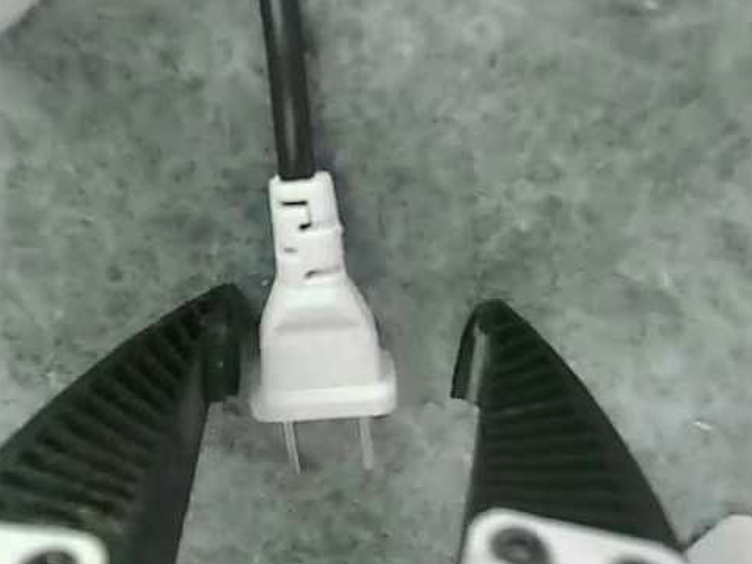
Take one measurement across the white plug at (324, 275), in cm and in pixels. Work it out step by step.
Physical span ≈ 4.0 cm
Edges: (324, 172), (324, 418)
Span in pixels = 418 - 172 = 246 px
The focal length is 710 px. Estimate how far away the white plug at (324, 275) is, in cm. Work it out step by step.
Depth = focal length · physical span / span in pixels = 710 · 4.0 / 246 = 11.5 cm
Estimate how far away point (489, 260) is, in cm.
11.6
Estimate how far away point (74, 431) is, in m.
0.095
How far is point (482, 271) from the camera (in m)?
0.117
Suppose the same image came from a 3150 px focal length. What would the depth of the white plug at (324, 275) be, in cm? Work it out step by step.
Depth = focal length · physical span / span in pixels = 3150 · 4.0 / 246 = 51.2 cm
